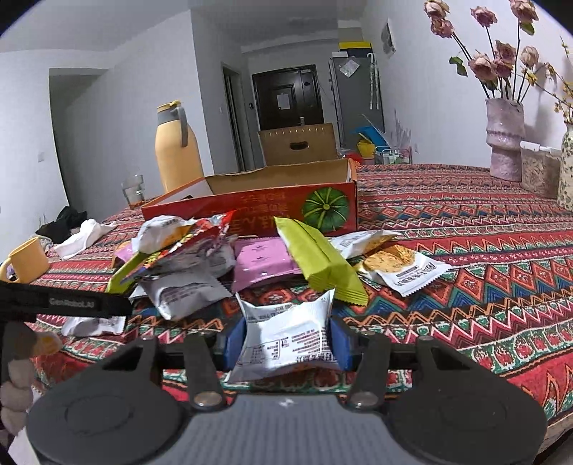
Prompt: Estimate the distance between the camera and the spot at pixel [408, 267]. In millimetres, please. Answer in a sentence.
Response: Its depth is about 221 mm.

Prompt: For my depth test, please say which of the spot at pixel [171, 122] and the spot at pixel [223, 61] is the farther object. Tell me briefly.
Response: The spot at pixel [223, 61], by depth.

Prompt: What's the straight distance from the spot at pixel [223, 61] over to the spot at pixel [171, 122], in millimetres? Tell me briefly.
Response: approx 3349 mm

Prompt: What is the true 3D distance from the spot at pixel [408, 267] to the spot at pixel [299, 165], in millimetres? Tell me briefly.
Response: About 357 mm.

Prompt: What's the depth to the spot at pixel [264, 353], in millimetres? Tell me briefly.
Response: 127 mm from the camera.

